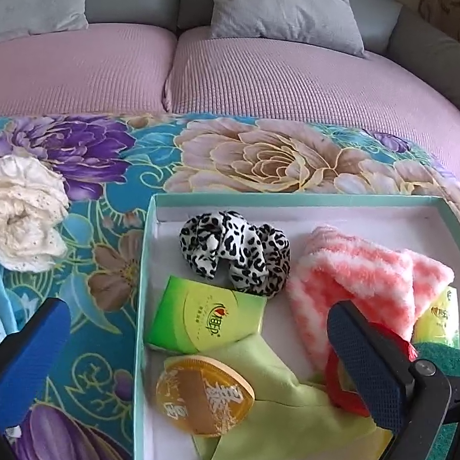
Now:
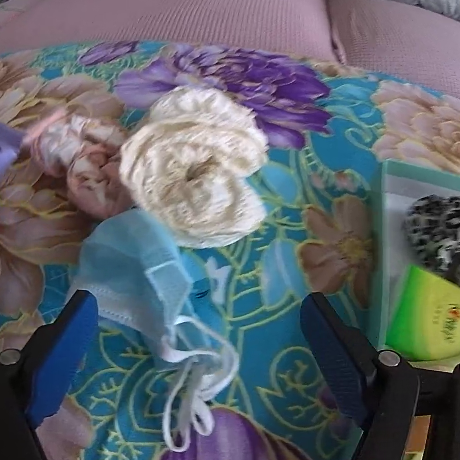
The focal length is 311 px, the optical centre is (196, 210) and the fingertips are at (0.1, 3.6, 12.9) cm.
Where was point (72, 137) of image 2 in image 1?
out of view
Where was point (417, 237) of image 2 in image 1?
[186, 254]
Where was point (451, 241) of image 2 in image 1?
[202, 251]
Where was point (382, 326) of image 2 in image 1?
[137, 328]
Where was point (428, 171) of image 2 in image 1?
[208, 196]
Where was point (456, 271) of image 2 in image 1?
[229, 275]
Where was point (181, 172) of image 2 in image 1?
[3, 221]
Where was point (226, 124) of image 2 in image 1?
[34, 185]
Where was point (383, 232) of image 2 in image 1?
[142, 255]
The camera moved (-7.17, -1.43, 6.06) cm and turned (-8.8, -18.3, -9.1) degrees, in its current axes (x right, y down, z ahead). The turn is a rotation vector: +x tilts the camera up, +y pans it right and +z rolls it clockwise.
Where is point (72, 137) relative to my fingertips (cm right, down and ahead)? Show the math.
In image 1: out of view, so can't triangulate
Depth ≈ 19.4 cm
Right of the camera ≈ -8.3 cm
Down from the camera ≈ -4.9 cm
Offset = (right, down, depth) - fingertips = (-8.3, -4.9, 19.4) - (0.1, 3.6, 12.9) = (-8.4, -8.5, 6.5) cm
If I closed now, would that point be between the fingertips? no
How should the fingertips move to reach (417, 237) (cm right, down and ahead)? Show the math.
In image 1: (186, 254)
Lens distortion: too large to triangulate
Depth ≈ 15.0 cm
Right of the camera ≈ 13.1 cm
Down from the camera ≈ 1.6 cm
Offset = (right, down, depth) - fingertips = (13.1, 1.6, 15.0) - (0.1, 3.6, 12.9) = (13.0, -2.0, 2.1) cm
If I closed now, would that point be between the fingertips? no
